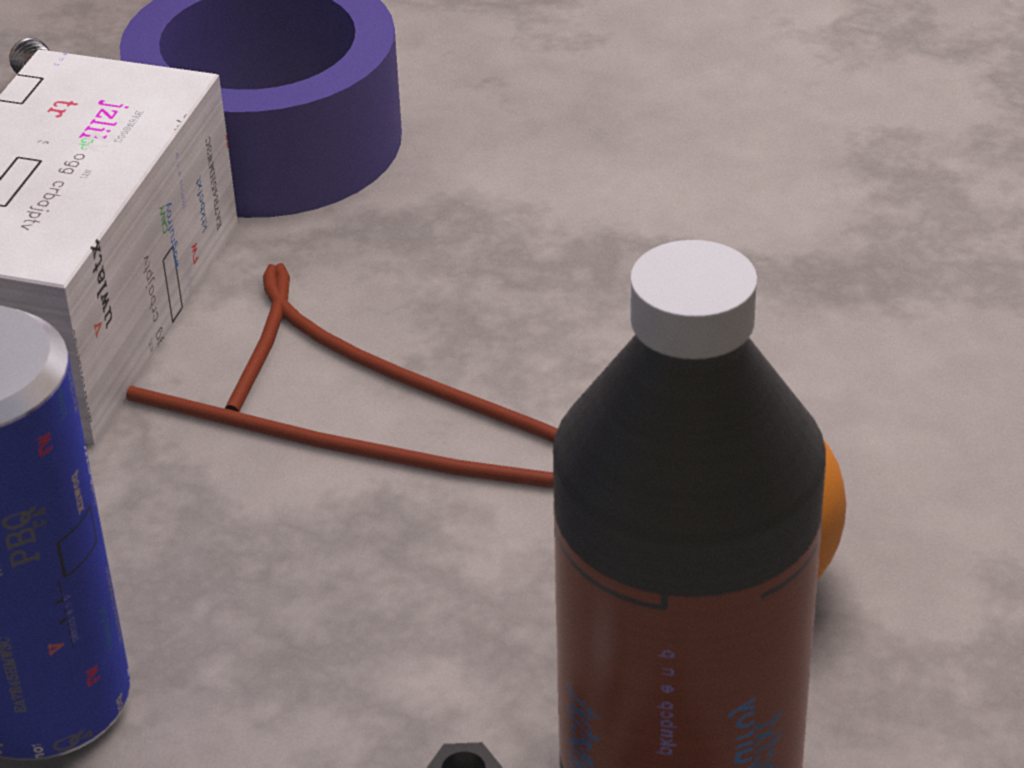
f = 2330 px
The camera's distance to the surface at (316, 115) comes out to 86.9 cm.
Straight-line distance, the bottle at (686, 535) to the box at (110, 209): 29.4 cm.
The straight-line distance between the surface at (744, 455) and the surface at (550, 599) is 17.8 cm.
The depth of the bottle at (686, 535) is 56.4 cm.
